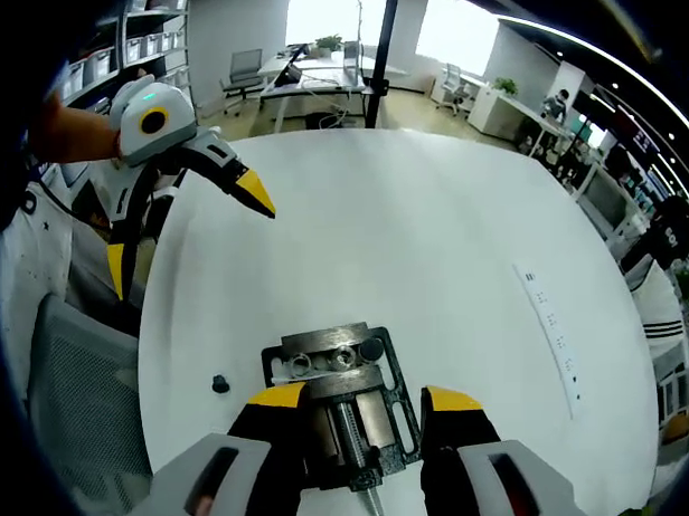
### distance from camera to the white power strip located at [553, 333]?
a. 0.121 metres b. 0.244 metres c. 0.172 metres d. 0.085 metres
b

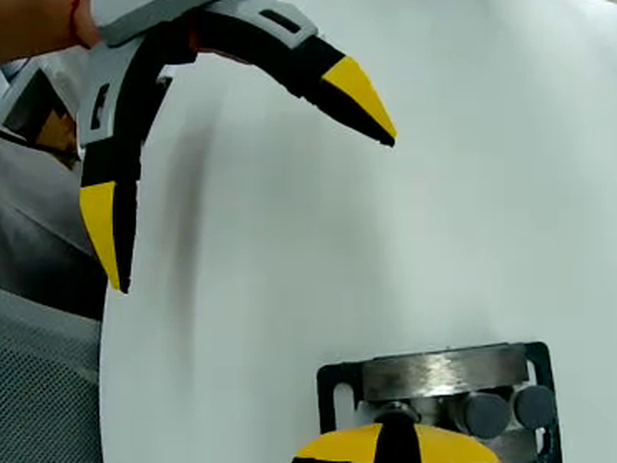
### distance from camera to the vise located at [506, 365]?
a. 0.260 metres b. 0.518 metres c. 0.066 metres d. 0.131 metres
d

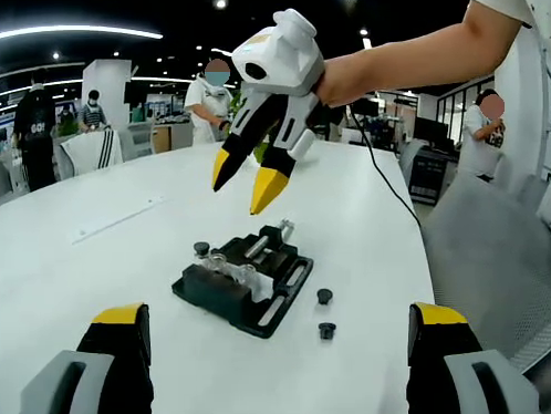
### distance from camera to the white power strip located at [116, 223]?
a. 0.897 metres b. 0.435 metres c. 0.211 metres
b

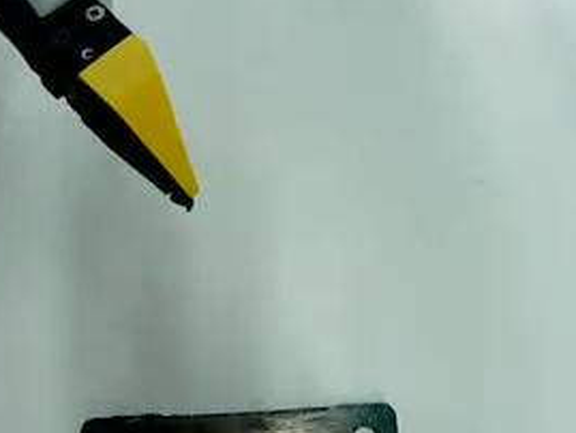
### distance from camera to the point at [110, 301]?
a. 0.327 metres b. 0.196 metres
b

